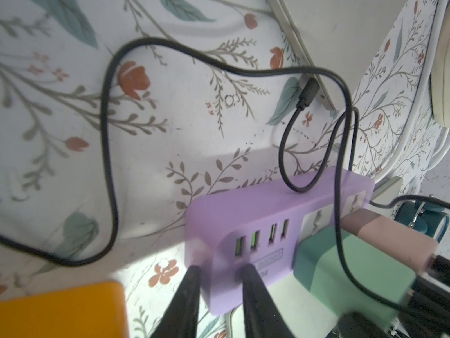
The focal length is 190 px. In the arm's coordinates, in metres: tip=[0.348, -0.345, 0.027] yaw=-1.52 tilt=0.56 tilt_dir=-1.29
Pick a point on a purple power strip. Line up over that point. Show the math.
Purple power strip: pixel (226, 216)
Spot straight below the gripper: (226, 274)
Error right in the picture ≈ 0.002 m
Error up in the picture ≈ 0.029 m
Picture right, in the arm's axes = (cos(yaw), sin(yaw)) = (cos(-1.52), sin(-1.52)) = (0.051, -0.999)
Picture up, in the arm's axes = (-sin(yaw), cos(yaw)) = (0.999, 0.051)
Move = error right * picture right + error up * picture up = 0.002 * (0.051, -0.999) + 0.029 * (0.999, 0.051) = (0.029, -0.001) m
Goal = tip + move = (0.348, -0.345) + (0.029, -0.001) = (0.377, -0.346) m
Distance to move = sqrt(0.029^2 + (-0.001)^2) = 0.029 m
Lined up before moving (within 0.02 m)? 0.029 >= 0.02, so no
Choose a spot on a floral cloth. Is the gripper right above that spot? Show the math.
Floral cloth: pixel (198, 121)
Spot straight below the gripper: (226, 274)
Error right in the picture ≈ -0.001 m
Error up in the picture ≈ 0.069 m
Picture right, in the arm's axes = (cos(yaw), sin(yaw)) = (cos(-1.52), sin(-1.52)) = (0.051, -0.999)
Picture up, in the arm's axes = (-sin(yaw), cos(yaw)) = (0.999, 0.051)
Move = error right * picture right + error up * picture up = -0.001 * (0.051, -0.999) + 0.069 * (0.999, 0.051) = (0.069, 0.005) m
Goal = tip + move = (0.348, -0.345) + (0.069, 0.005) = (0.417, -0.340) m
Distance to move = sqrt(0.069^2 + 0.005^2) = 0.069 m
Lined up (within 0.02 m)? 0.069 >= 0.02, so no
